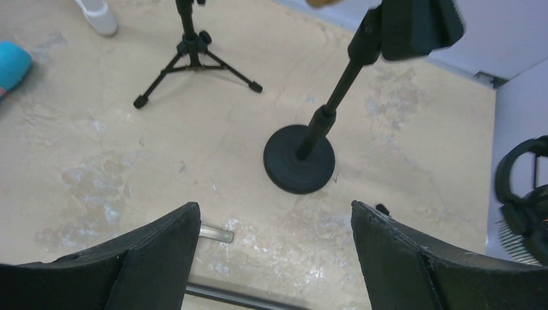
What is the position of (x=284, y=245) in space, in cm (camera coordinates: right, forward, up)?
(0.7, 38.9, -12.1)

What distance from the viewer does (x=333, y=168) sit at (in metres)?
0.42

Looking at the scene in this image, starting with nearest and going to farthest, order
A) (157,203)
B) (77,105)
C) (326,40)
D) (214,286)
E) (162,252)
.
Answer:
(162,252), (214,286), (157,203), (77,105), (326,40)

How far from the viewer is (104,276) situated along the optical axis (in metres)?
0.07

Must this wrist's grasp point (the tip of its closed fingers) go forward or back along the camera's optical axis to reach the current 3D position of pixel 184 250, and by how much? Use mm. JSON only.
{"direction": "back", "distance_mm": 27}

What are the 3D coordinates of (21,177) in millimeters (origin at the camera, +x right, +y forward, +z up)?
(-344, 369, -25)

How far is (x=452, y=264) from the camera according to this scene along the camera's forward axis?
65mm

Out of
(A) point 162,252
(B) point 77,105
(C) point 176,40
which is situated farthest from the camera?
(C) point 176,40

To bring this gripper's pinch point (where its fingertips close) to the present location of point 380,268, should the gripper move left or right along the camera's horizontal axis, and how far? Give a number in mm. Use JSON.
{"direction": "right", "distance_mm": 41}

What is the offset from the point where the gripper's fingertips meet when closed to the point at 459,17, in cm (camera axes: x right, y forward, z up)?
(10.0, 0.3, 10.3)

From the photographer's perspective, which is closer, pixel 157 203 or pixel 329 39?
pixel 157 203

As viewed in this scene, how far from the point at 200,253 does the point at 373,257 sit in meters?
0.31

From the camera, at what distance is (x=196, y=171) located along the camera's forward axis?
0.41 metres

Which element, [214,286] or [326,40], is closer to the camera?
[214,286]

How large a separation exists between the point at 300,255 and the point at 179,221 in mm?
302

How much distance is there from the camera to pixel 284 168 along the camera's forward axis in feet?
1.35

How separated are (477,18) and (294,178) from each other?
0.42 m

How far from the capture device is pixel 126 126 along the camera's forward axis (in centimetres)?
41.3

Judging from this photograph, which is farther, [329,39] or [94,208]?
[329,39]

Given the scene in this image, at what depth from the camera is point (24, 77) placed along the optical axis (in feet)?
1.36

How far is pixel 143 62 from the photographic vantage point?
0.45 m

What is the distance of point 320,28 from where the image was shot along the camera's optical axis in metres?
0.53

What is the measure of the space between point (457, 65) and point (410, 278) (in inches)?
24.52

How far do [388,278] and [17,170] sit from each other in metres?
0.48

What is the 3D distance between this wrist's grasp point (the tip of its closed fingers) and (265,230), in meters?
0.26

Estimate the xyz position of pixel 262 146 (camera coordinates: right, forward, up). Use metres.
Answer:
(-0.026, 0.433, 0.018)

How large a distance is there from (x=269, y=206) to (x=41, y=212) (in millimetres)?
298
